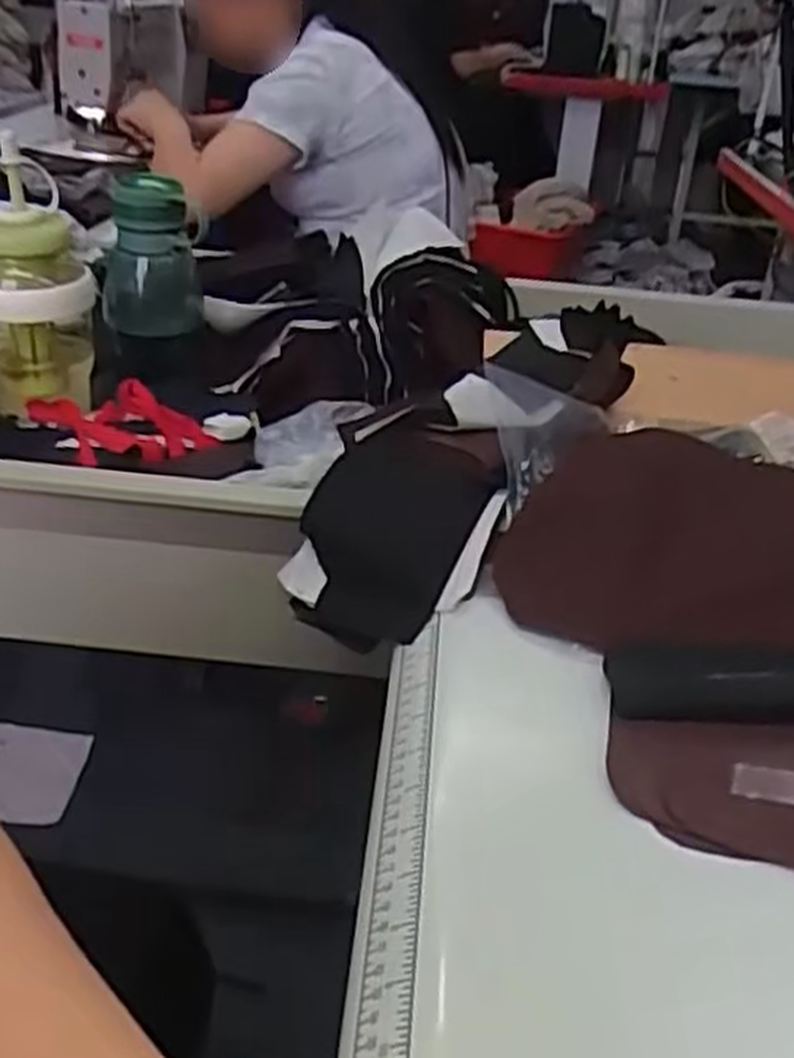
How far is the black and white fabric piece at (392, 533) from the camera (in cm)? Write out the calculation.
Edges: (437, 430), (348, 646)
Actual size ≈ 14.6 cm
Size in pixels = √((437 - 348)² + (646 - 430)²) = 234 px
Focal length ≈ 1000 px
Depth = focal length × actual size / size in pixels = 1000 × 14.6 / 234 = 62.4 cm
